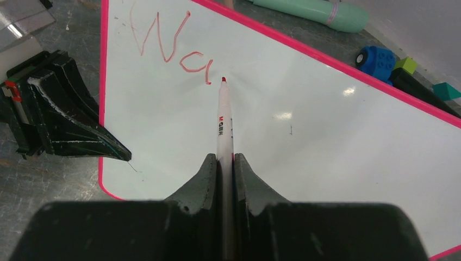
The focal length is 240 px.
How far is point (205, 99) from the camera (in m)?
0.217
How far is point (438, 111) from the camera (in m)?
0.186
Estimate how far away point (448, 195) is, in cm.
22.9
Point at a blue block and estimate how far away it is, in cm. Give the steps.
Pixel: (375, 61)
Edge pixels: (359, 54), (392, 68)
Span in pixels = sqrt((392 - 359)^2 + (68 - 54)^2) = 36 px
Physical span ≈ 6.0 cm
Distance from the camera = focal length * physical span / span in pixels = 240 * 6.0 / 36 = 40.0 cm
